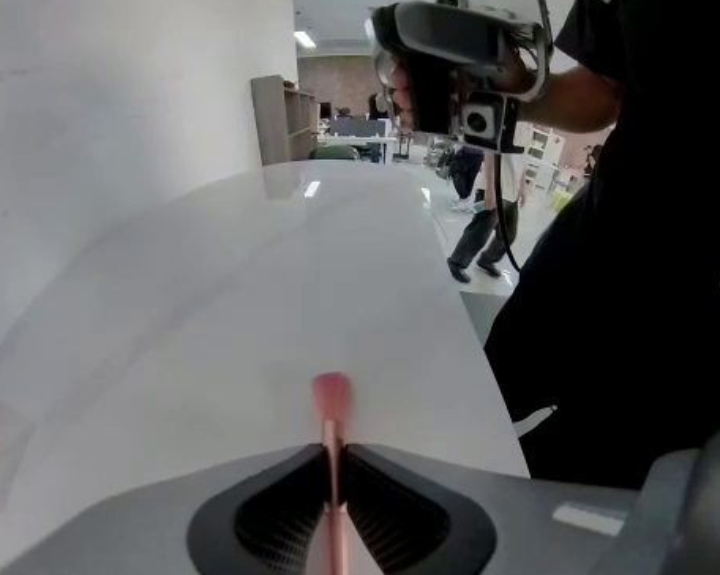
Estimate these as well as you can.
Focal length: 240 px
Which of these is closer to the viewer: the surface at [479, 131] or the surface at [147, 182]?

the surface at [479, 131]

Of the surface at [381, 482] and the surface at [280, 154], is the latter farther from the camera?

yes

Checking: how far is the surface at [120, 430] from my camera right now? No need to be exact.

91 mm

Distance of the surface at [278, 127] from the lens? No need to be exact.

920 mm

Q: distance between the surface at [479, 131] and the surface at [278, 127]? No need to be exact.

1039 mm

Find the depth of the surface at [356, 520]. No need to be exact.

75 mm

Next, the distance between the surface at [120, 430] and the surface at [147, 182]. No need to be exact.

560 mm

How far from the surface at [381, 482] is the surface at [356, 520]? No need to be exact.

37 mm

